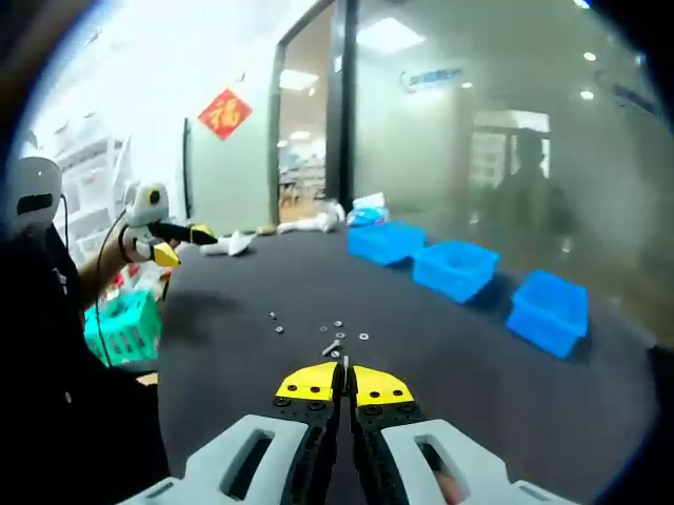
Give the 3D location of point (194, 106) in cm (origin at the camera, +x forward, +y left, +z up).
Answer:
(108.6, 116.3, 116.5)

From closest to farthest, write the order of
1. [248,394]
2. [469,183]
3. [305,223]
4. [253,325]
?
[248,394] < [253,325] < [469,183] < [305,223]

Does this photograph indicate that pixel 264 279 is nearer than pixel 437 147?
Yes

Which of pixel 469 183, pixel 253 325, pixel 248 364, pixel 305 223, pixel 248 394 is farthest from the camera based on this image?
pixel 305 223

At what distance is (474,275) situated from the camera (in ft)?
0.967

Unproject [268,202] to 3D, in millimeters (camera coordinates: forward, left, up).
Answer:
(1701, 648, 469)

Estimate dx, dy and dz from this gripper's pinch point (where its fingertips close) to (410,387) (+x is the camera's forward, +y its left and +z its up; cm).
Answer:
(5.2, -4.8, -6.5)

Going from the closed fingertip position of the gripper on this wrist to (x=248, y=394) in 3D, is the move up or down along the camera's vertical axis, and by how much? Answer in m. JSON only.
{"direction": "down", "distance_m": 0.069}

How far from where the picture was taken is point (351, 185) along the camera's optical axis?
0.938m

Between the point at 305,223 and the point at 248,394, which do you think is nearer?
the point at 248,394

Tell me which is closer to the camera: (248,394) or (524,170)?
(248,394)

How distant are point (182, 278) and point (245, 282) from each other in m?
0.160

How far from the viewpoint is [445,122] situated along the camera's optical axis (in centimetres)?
51.4

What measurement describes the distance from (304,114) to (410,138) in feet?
4.142

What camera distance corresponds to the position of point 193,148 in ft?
4.037

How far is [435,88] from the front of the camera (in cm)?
49.3

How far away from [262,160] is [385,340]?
1730 millimetres

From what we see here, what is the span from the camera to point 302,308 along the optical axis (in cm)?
30.5

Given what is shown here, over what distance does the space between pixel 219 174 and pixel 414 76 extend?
149.2cm

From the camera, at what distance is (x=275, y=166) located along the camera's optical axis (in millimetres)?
1628

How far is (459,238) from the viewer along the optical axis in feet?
1.940

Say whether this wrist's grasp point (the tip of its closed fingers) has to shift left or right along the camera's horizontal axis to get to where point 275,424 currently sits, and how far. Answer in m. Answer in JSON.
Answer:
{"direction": "left", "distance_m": 0.034}

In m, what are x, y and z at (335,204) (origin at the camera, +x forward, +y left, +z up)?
(0.815, 0.045, 0.206)

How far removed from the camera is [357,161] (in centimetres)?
87.2

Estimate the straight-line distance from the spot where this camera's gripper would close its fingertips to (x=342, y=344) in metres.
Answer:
0.122

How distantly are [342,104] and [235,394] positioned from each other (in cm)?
100.7

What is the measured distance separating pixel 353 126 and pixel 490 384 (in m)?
0.971
